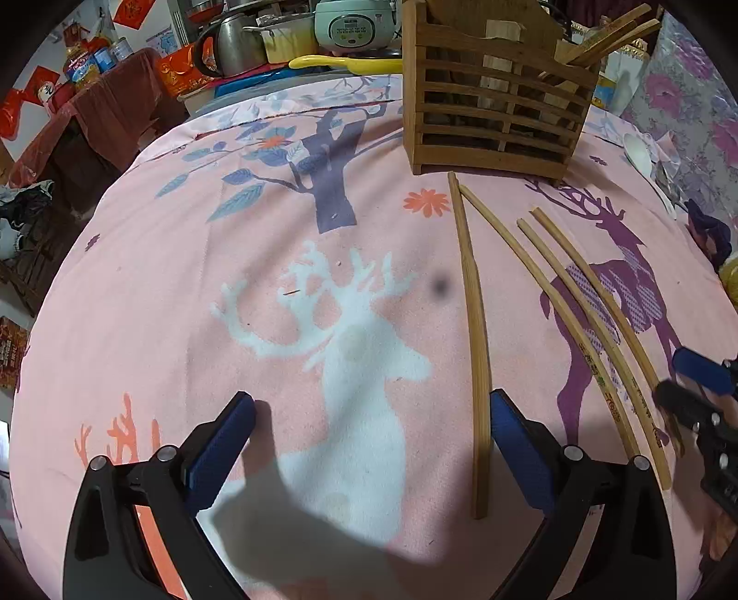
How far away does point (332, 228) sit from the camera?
16.0cm

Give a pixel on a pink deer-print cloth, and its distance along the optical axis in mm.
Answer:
[184, 286], 142 mm

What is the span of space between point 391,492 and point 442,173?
0.21 meters

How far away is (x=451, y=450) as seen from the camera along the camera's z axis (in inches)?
3.99

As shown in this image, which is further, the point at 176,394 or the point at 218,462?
the point at 176,394

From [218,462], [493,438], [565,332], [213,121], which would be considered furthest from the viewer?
[213,121]

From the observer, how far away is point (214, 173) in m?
0.20

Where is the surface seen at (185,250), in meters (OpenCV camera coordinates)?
(-0.123, -0.042, 0.156)

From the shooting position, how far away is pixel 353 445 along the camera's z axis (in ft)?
0.34

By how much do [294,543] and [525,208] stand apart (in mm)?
238

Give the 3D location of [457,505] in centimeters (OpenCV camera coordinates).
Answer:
(3.4, 7.5, 9.0)

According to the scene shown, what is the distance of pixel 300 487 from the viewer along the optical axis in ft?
0.31

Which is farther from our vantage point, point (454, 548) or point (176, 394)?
point (176, 394)

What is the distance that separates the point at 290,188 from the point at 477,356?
0.16 meters

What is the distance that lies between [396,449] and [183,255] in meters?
0.17

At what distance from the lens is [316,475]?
0.10m

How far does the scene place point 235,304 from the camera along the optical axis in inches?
5.32

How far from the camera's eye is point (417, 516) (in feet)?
0.29
